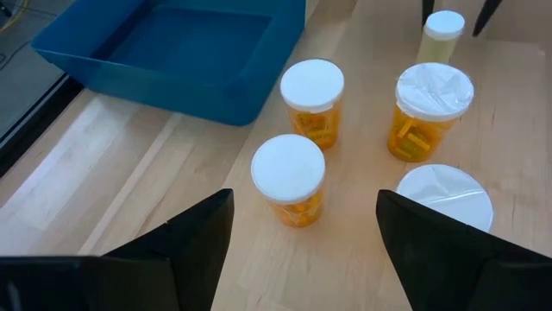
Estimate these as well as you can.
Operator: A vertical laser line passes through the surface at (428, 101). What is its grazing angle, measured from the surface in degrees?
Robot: 86°.
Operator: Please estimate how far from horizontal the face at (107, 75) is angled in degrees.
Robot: 85°.
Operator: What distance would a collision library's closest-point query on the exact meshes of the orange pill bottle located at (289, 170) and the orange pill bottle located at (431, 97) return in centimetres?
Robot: 6.1 cm.
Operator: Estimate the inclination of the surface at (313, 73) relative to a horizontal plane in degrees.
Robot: 3°.
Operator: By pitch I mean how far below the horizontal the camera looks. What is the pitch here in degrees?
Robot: 57°.
